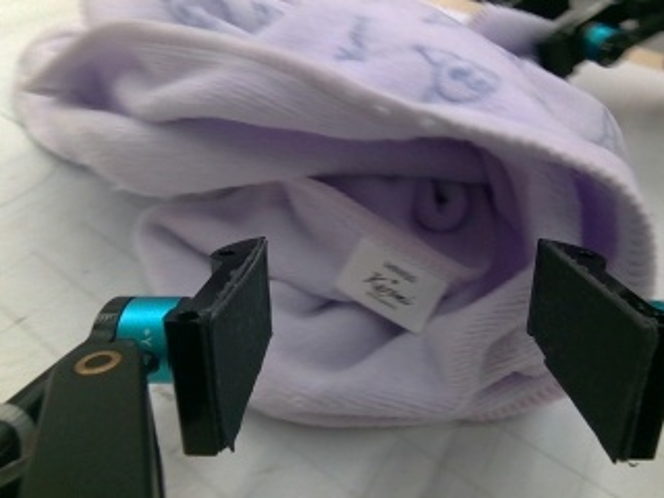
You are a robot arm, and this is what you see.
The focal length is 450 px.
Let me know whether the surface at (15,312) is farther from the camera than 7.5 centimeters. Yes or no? yes
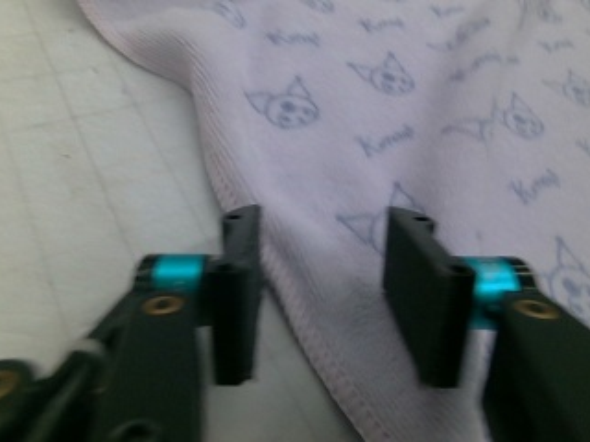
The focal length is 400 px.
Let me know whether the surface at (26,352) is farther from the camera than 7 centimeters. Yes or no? yes
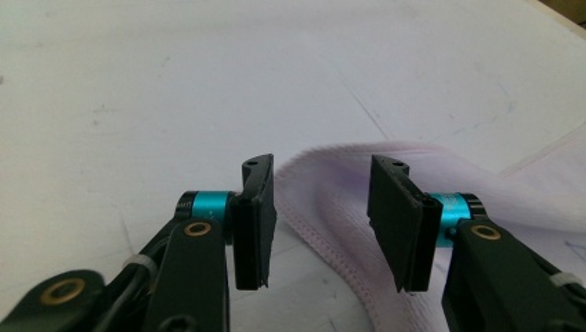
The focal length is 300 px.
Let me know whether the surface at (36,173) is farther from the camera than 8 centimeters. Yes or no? yes
